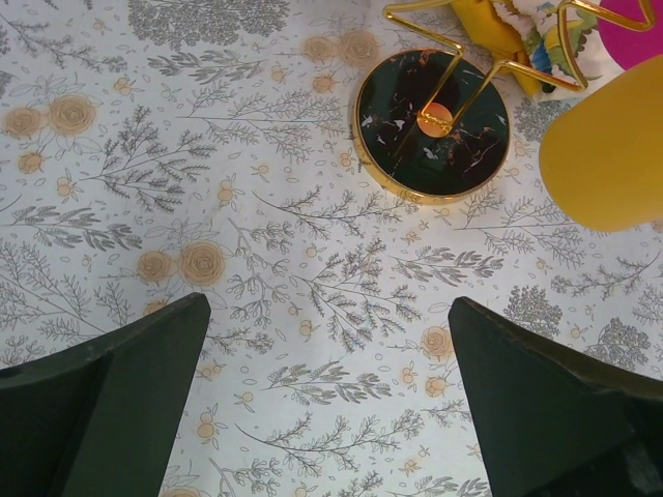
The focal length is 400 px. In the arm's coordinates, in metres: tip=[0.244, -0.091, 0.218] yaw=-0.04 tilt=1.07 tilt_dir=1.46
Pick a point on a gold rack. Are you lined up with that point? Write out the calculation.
Gold rack: at (640, 26)
Where the gripper would land if lowered straight down: (297, 320)
Offset right in the picture ~ 0.181 m
Offset up in the picture ~ 0.159 m
Picture right, in the arm's axes = (cos(yaw), sin(yaw)) = (cos(-0.04), sin(-0.04)) = (0.999, -0.040)
Picture up, in the arm's axes = (-sin(yaw), cos(yaw)) = (0.040, 0.999)
Move = offset right * picture right + offset up * picture up = 0.181 * (0.999, -0.040) + 0.159 * (0.040, 0.999) = (0.187, 0.152) m
New position = tip + move = (0.244, -0.091) + (0.187, 0.152) = (0.431, 0.061) m
Length of the move = sqrt(0.187**2 + 0.152**2) = 0.241 m
Lined up (within 0.02 m)? 0.241 >= 0.02, so no
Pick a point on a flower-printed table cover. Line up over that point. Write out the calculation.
Flower-printed table cover: at (178, 159)
Where the gripper would land if lowered straight down: (297, 320)
Offset right in the picture ~ -0.111 m
Offset up in the picture ~ 0.143 m
Picture right, in the arm's axes = (cos(yaw), sin(yaw)) = (cos(-0.04), sin(-0.04)) = (0.999, -0.040)
Picture up, in the arm's axes = (-sin(yaw), cos(yaw)) = (0.040, 0.999)
Move = offset right * picture right + offset up * picture up = -0.111 * (0.999, -0.040) + 0.143 * (0.040, 0.999) = (-0.105, 0.147) m
New position = tip + move = (0.244, -0.091) + (-0.105, 0.147) = (0.139, 0.056) m
Length of the move = sqrt((-0.105)**2 + 0.147**2) = 0.181 m
Already lined up (within 0.02 m)? 0.181 >= 0.02, so no
